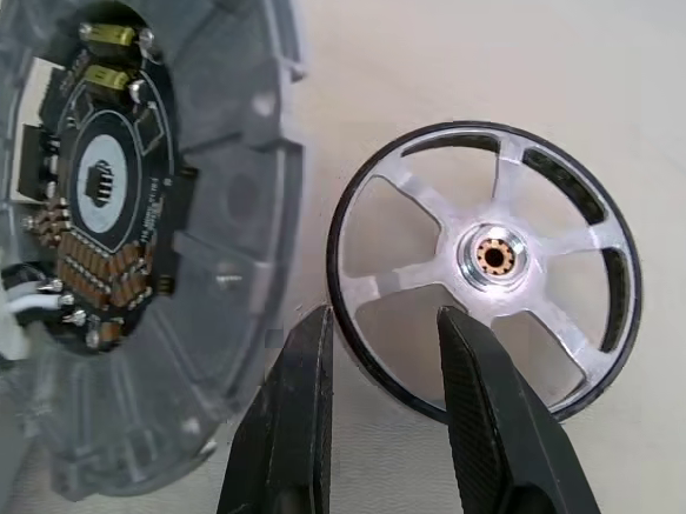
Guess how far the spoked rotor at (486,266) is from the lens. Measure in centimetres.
about 11.5 centimetres

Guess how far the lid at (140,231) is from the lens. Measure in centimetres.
about 10.2 centimetres

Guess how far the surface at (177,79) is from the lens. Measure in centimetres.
about 9.1 centimetres

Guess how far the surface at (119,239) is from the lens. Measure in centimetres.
about 10.9 centimetres

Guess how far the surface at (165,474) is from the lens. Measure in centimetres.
about 8.9 centimetres

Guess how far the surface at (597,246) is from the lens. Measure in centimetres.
about 12.7 centimetres

